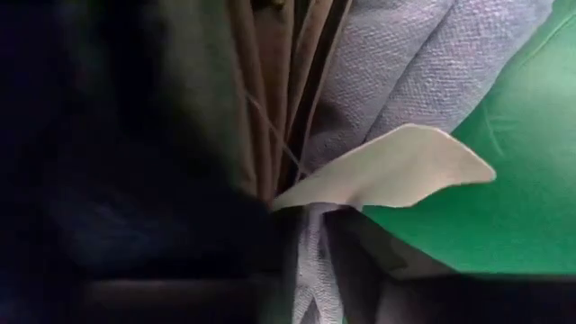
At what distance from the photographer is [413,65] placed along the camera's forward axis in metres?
0.085

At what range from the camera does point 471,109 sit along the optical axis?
8.7 cm

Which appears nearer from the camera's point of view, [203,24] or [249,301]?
[249,301]

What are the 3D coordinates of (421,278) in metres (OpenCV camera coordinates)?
(0.019, 0.016, 0.040)

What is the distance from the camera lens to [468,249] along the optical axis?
0.097 m

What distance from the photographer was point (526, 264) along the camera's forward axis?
0.089 meters

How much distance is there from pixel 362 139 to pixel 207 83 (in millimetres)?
49

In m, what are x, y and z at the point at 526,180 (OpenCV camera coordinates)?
(0.073, 0.005, 0.087)

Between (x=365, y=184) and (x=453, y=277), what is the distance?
0.208ft

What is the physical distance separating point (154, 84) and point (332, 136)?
0.174ft

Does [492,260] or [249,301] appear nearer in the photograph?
[249,301]

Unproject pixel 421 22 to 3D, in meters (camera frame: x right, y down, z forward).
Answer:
(0.038, -0.039, 0.080)

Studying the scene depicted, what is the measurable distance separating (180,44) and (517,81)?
97mm

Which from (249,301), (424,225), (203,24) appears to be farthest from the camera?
(424,225)

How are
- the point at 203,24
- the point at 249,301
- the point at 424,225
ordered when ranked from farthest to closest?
1. the point at 424,225
2. the point at 203,24
3. the point at 249,301

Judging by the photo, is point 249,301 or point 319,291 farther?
point 319,291

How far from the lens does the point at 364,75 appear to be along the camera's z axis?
3.36 inches

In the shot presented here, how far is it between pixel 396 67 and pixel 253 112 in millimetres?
44

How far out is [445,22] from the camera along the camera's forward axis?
0.267ft

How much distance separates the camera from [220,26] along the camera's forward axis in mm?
78

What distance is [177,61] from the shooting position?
75 mm

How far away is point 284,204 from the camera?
3.71 inches
